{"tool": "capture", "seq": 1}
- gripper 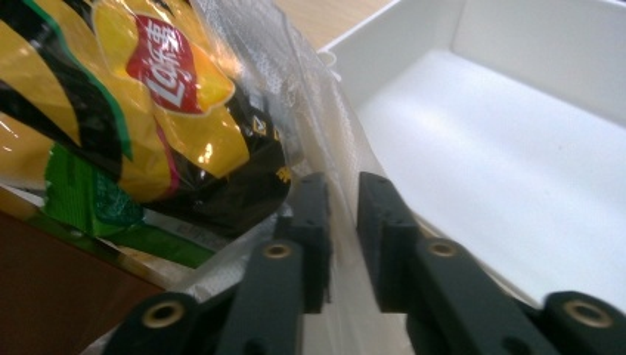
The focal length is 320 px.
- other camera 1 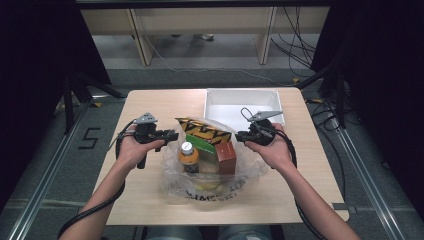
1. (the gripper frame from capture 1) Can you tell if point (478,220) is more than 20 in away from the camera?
no
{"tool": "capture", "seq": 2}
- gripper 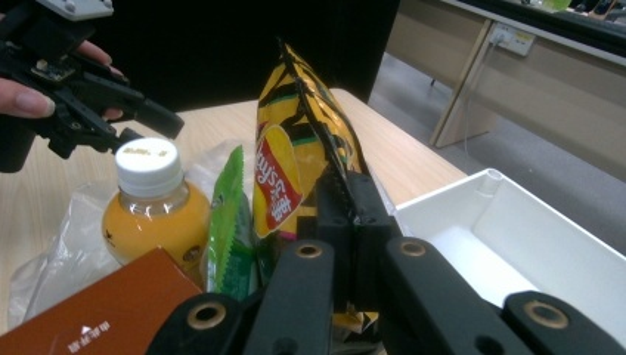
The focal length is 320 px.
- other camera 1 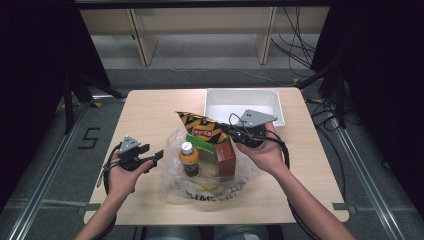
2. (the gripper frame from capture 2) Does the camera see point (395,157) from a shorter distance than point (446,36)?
yes
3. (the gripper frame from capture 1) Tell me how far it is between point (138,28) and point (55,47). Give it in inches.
Just about 0.8 in.
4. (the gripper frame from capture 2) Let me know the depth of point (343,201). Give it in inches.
3.6 in or so.
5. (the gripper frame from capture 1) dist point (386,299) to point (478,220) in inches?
Just about 7.3 in.
